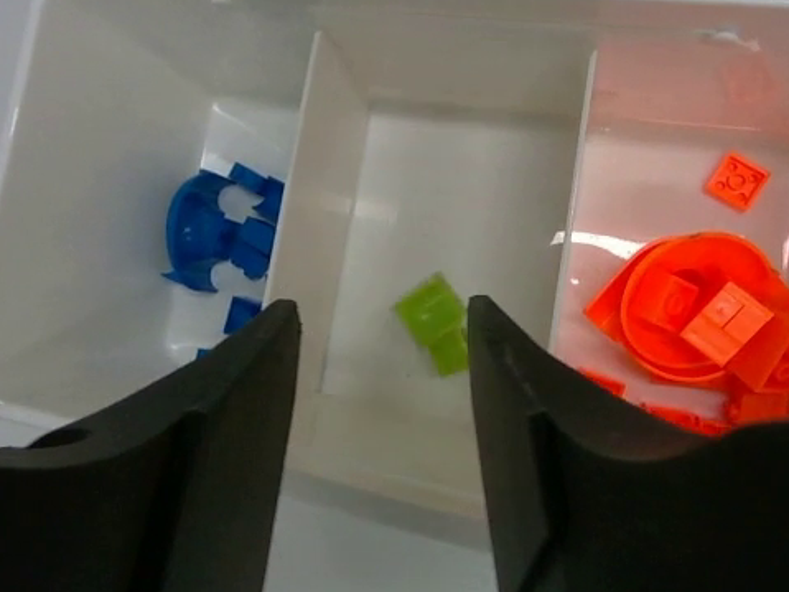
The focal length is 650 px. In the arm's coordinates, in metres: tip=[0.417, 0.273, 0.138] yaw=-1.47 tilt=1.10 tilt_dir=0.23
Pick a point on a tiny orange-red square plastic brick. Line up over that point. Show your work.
Tiny orange-red square plastic brick: pixel (737, 182)
Spot straight below the gripper: (457, 332)
Offset right in the picture ≈ 0.103 m
Offset up in the picture ≈ 0.051 m
Picture right, in the arm's axes = (cos(yaw), sin(yaw)) = (cos(-1.47), sin(-1.47)) = (0.101, -0.995)
Picture up, in the arm's axes = (-sin(yaw), cos(yaw)) = (0.995, 0.101)
Move = offset right * picture right + offset up * picture up = 0.103 * (0.101, -0.995) + 0.051 * (0.995, 0.101) = (0.061, -0.097) m
Goal = tip + move = (0.417, 0.273) + (0.061, -0.097) = (0.478, 0.176) m
Length of the move = sqrt(0.061^2 + (-0.097)^2) = 0.115 m
Lined up before the move (within 0.02 m)? 0.115 >= 0.02, so no
